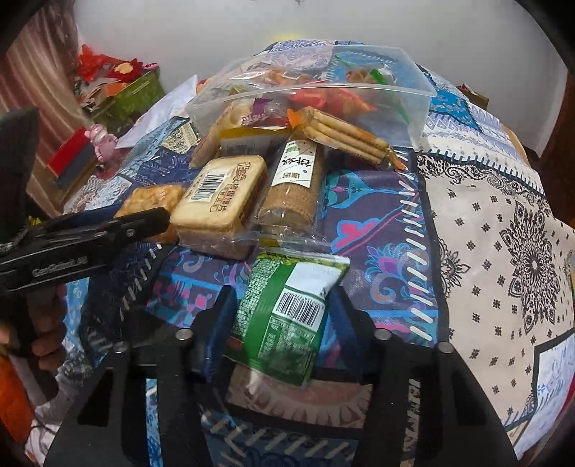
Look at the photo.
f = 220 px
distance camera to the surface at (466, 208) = 12 cm
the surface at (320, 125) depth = 15 cm
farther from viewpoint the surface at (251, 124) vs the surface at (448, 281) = the surface at (251, 124)
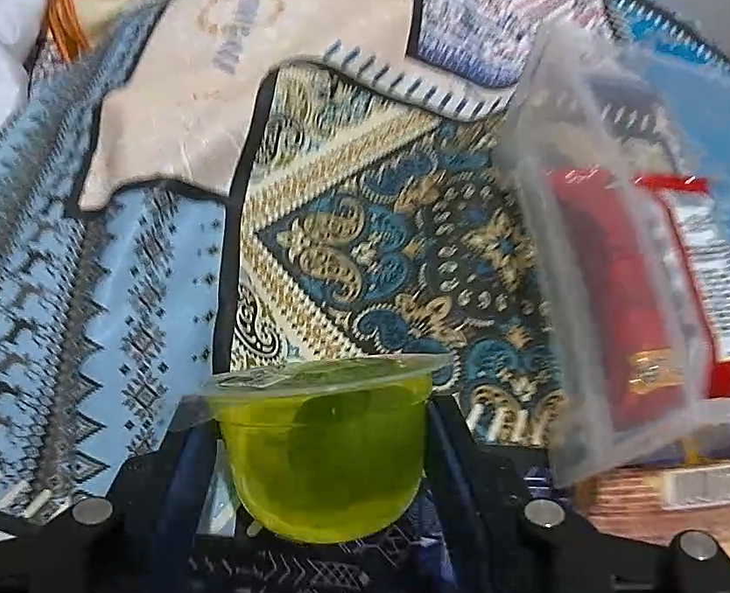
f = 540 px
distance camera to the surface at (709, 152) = 28 cm
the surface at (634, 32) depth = 35 cm
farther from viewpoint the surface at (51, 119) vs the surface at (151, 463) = the surface at (51, 119)
